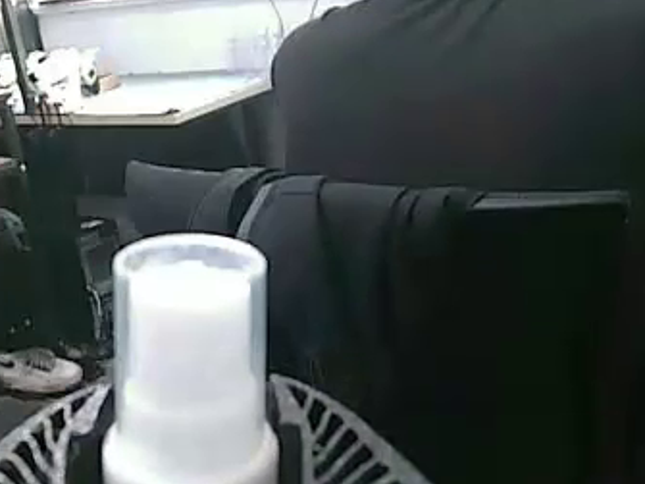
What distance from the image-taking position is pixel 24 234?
81.99 inches

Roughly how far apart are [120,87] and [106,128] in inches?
11.67

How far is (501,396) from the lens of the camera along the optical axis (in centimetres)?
73.5

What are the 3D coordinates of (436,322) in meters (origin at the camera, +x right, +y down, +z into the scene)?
(0.088, 0.063, 0.693)

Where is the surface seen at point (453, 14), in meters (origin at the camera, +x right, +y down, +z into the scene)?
(0.115, -0.201, 0.790)

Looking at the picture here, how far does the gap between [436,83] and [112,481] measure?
69.1 cm

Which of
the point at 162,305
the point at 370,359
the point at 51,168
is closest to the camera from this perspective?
the point at 162,305

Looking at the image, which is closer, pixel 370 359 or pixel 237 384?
pixel 237 384

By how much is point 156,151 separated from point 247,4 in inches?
24.58

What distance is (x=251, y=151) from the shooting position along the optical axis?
2.367 m

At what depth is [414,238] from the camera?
66.2 cm

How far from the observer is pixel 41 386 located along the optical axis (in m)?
2.170

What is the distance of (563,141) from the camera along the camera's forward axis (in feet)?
2.472

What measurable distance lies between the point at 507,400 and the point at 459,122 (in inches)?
9.29

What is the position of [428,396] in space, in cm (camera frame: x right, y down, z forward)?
(8.7, 12.7, 73.0)

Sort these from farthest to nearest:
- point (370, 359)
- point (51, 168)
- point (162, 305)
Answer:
point (51, 168) > point (370, 359) > point (162, 305)

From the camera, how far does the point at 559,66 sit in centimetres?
75.2

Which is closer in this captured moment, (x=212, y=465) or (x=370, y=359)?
(x=212, y=465)

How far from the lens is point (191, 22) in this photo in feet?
8.957

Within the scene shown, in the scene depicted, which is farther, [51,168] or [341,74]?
[51,168]

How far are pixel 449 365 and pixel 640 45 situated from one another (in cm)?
31.0

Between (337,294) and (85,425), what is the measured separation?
57.5 centimetres

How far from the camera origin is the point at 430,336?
27.48 inches
